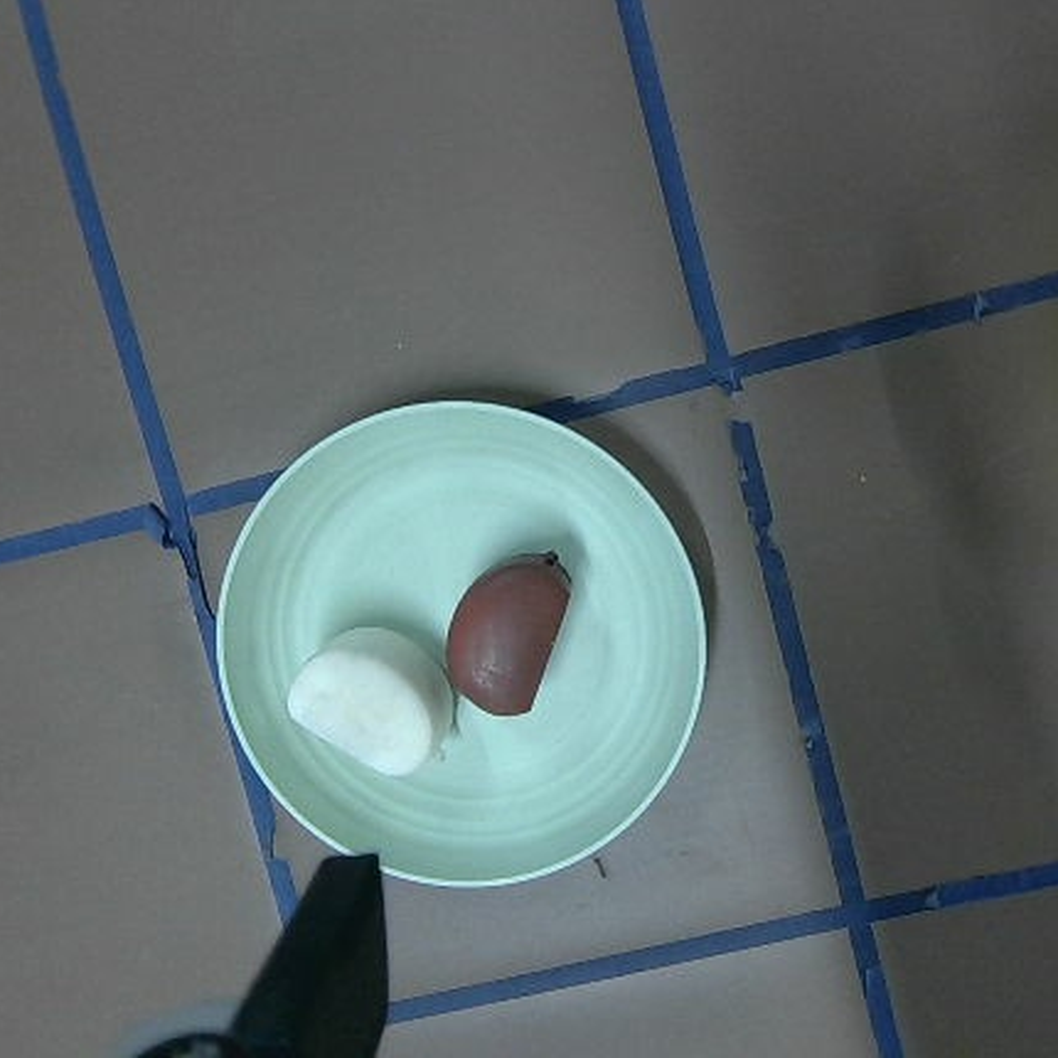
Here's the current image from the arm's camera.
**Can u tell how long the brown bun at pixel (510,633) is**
roughly 64 mm

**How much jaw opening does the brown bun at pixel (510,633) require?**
roughly 42 mm

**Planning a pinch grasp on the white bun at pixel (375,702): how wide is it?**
roughly 60 mm

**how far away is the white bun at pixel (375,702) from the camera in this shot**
roughly 456 mm

